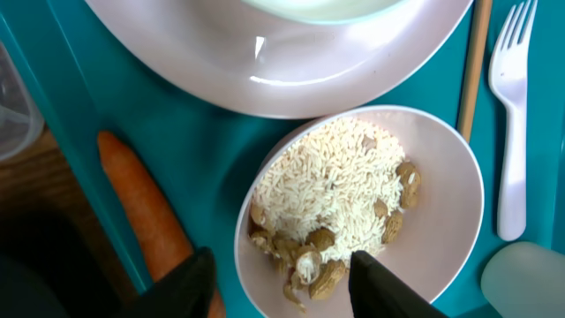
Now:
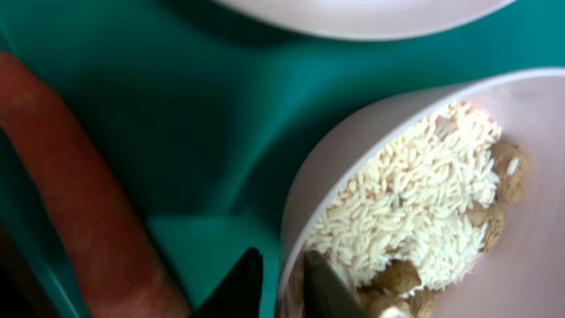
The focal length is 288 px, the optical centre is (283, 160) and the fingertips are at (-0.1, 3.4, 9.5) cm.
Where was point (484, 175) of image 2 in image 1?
[393, 184]
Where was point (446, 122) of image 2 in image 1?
[370, 140]
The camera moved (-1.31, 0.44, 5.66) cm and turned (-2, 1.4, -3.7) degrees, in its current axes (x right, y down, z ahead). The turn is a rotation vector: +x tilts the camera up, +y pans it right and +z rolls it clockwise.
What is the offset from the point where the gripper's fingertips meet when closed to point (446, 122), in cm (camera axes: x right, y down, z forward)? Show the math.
Same point in image 1: (370, 140)
Lens distortion: small
Without the rotation = (370, 140) rotated by (2, -1.4, 3.7) degrees = (364, 135)
Parallax in x = 364 − 446 = -82 px
Pixels from centre = 364 − 283 = 81 px
Depth = (focal length × move right − pixels from centre × move ahead) ÷ parallax = (288 × (-1.31) − 81 × 5.66) ÷ (-82) = (-377.28 − 458.46) ÷ (-82) = -835.74 ÷ (-82) = 10.2 cm
Right of the camera = (x − centre x) × depth ÷ focal length = (446 − 283) × 10.2 ÷ 288 = 5.8 cm
Down from the camera = (y − centre y) × depth ÷ focal length = (122 − 160) × 10.2 ÷ 288 = -1.3 cm
From the fingertips = (right, down, depth) − fingertips = (5.8, -1.3, 10.2) − (-0.1, 3.4, 9.5) = (5.9, -4.7, 0.7) cm
Between the fingers? no
